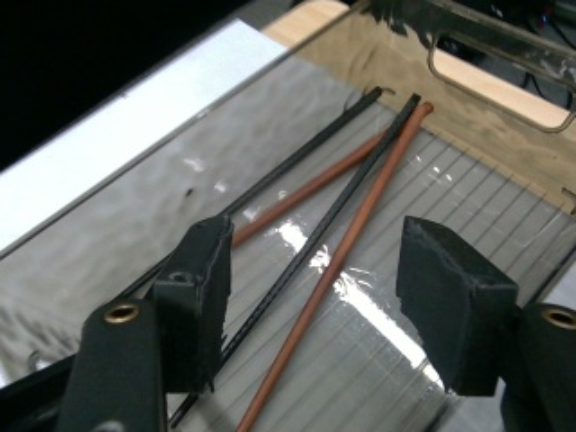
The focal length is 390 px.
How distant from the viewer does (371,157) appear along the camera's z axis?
0.807 feet

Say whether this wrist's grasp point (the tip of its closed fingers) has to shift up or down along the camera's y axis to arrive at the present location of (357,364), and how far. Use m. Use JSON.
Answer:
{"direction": "down", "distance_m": 0.065}

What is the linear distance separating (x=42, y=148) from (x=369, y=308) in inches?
10.45

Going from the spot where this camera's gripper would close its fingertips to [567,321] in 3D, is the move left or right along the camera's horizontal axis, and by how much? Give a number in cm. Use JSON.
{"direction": "right", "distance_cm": 4.2}

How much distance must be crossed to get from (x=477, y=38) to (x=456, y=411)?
0.611ft

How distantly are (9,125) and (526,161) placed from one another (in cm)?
37.4

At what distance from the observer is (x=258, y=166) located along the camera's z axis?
0.794 feet

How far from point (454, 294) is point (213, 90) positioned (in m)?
0.27

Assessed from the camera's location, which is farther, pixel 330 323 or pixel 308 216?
pixel 308 216

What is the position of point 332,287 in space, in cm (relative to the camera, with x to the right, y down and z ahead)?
(2.4, 3.8, 21.3)

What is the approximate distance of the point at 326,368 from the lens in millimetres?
191

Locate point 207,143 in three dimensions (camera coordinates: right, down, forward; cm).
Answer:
(-4.1, -3.8, 20.1)

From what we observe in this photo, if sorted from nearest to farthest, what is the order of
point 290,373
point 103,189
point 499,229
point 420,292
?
1. point 420,292
2. point 103,189
3. point 290,373
4. point 499,229

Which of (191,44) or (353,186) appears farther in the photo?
(191,44)

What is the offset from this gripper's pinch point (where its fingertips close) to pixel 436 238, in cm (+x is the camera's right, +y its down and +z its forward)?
(2.8, -0.1, -2.3)

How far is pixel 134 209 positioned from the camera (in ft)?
0.63

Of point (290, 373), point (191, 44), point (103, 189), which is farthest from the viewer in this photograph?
point (191, 44)

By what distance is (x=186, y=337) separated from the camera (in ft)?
0.23

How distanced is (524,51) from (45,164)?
0.31 m

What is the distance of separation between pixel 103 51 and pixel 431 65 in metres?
0.28

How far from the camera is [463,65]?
0.26 metres

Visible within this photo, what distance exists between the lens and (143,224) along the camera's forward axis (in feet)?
0.67

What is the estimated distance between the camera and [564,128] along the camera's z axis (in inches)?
8.15

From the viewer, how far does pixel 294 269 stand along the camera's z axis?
0.22 meters

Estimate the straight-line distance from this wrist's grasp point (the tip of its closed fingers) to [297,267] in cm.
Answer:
10.9

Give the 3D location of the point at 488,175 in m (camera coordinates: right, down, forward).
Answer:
(0.120, -0.024, 0.238)
